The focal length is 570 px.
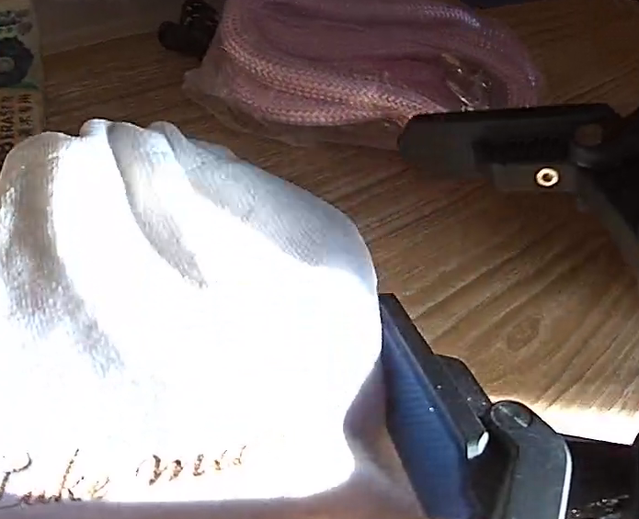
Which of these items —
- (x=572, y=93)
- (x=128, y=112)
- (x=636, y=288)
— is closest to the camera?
(x=128, y=112)

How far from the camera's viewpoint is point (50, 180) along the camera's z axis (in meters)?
0.09

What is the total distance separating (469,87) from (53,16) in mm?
143

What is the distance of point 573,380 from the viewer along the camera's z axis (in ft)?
0.54

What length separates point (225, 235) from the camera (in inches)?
3.85

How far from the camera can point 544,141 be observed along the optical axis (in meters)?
0.12

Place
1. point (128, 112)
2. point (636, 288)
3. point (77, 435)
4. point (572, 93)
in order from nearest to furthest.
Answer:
point (77, 435) → point (128, 112) → point (636, 288) → point (572, 93)

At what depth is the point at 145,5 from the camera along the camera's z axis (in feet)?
0.60

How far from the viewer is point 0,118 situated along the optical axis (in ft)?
0.47

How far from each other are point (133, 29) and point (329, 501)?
17.5cm

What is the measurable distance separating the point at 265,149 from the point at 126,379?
0.11 m

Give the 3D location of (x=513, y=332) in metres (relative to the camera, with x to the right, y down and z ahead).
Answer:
(0.061, 0.024, 0.167)

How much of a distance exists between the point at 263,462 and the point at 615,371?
0.445 ft

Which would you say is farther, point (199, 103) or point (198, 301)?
point (199, 103)

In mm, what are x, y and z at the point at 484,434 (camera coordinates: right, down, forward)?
(27, 27, 83)

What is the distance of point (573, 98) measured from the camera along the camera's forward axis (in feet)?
0.83

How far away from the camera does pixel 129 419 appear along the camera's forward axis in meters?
0.08

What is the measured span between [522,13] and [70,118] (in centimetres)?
25.7

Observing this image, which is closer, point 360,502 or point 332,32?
point 360,502

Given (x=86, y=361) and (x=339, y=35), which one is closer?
(x=86, y=361)

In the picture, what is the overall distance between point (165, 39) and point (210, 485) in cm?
16.1

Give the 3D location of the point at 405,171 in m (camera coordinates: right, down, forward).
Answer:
(0.030, -0.029, 0.192)

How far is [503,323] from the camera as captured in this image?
0.553 ft
